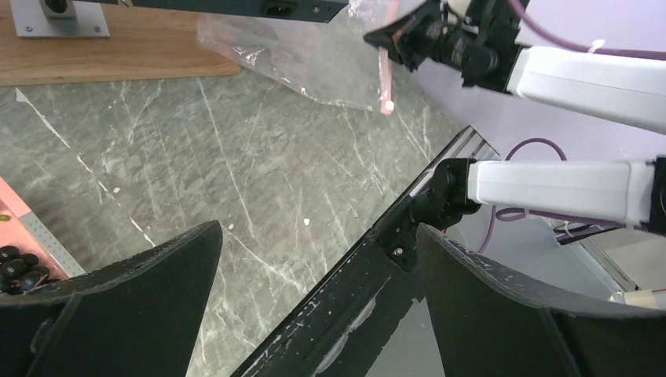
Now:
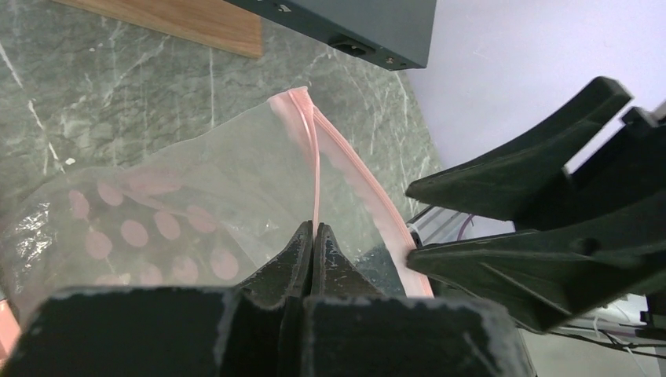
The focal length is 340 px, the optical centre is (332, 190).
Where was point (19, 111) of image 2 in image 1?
[72, 165]
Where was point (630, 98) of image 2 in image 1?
moved
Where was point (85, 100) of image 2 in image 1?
[114, 143]
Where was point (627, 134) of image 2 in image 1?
moved
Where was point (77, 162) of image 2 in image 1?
[121, 189]
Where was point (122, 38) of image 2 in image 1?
[129, 92]
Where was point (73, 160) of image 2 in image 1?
[118, 188]
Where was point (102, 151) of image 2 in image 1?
[137, 176]
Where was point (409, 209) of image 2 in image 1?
[423, 156]
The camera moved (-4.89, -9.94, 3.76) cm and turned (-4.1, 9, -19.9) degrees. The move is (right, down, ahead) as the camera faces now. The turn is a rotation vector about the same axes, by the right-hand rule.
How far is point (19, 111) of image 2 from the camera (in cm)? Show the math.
In image 1: (72, 165)
Lens distortion: small
With the camera's turn undone = (72, 165) rotated by (4.1, -9, 19.9) degrees = (4, 23)
Disparity in y = 23 - 111 = -88 px
Pixels from centre = 23 - 190 = -167 px
Depth = (focal length · move down - pixels from centre · move ahead) / disparity = (340 · (-9.94) - (-167) · 3.76) / (-88) = (-3379.6 - (-627.92)) / (-88) = -2751.68 / (-88) = 31.3 cm
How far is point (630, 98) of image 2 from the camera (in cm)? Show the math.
In image 1: it moved, so can't triangulate
Depth ≈ 16.0 cm
